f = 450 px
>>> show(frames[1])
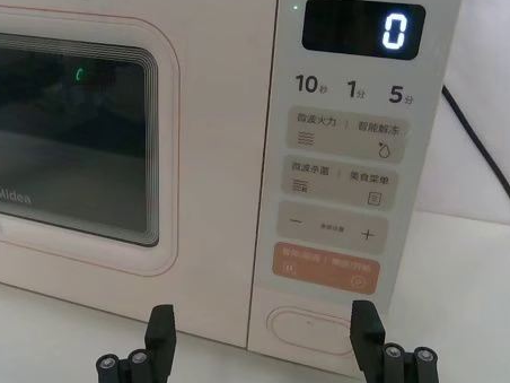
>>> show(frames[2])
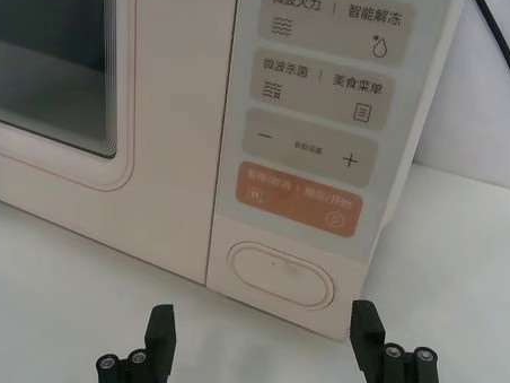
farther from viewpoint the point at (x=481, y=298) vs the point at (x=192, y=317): The point at (x=481, y=298)
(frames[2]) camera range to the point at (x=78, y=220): 28 centimetres
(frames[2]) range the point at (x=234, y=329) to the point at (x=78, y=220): 12 centimetres
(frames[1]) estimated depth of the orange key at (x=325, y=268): 25 centimetres
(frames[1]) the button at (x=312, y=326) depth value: 27 centimetres
